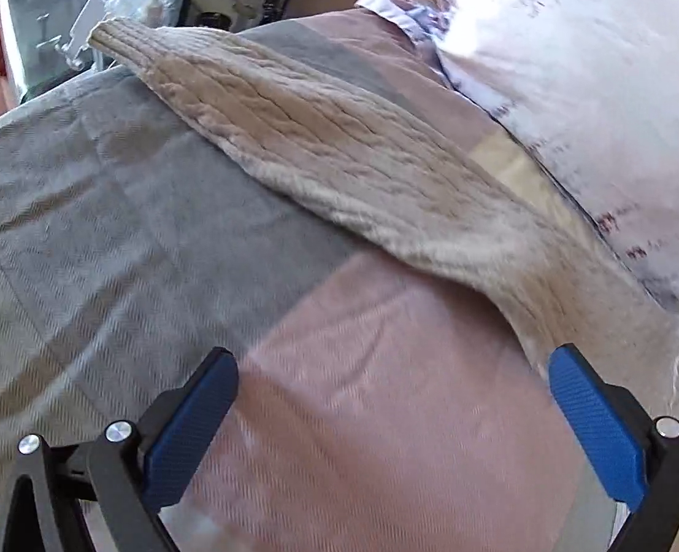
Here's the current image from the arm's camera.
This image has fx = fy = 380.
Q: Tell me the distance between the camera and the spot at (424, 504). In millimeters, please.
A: 124
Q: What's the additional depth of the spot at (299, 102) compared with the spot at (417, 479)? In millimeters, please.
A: 45
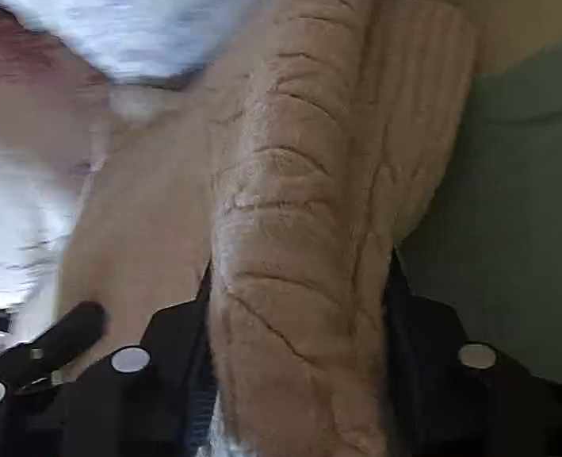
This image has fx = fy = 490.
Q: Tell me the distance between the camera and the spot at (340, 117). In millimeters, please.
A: 109
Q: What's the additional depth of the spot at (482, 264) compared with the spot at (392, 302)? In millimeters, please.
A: 26
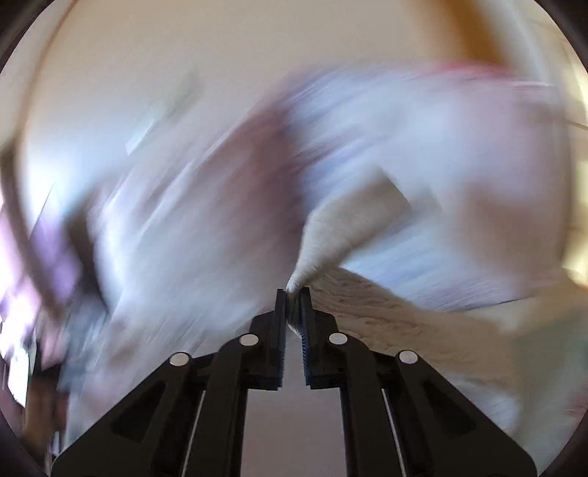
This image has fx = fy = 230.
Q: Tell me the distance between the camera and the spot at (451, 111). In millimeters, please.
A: 185
